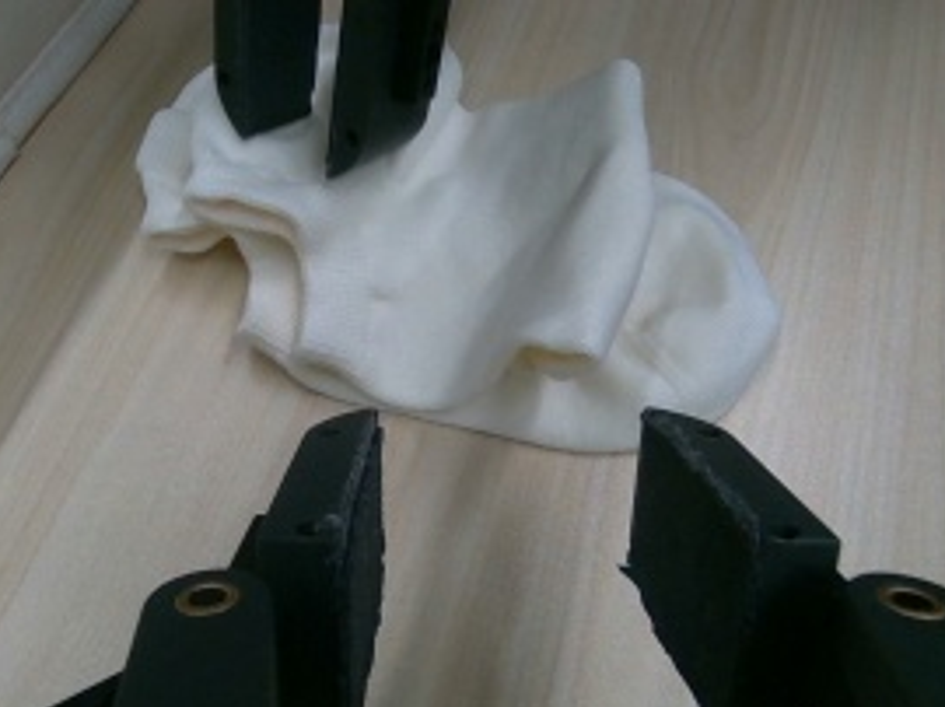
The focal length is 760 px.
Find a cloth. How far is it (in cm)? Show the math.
Pixel: (509, 288)
Endpoints: (150, 198), (761, 277)
Size in the image = sqrt((761 - 150)^2 + (277 - 198)^2) = 616 px
True size: about 14.3 cm
Depth = focal length * true size / size in the image = 760 * 14.3 / 616 = 17.6 cm
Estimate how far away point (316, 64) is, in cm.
16.7
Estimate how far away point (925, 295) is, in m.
0.187
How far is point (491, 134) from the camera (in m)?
0.185
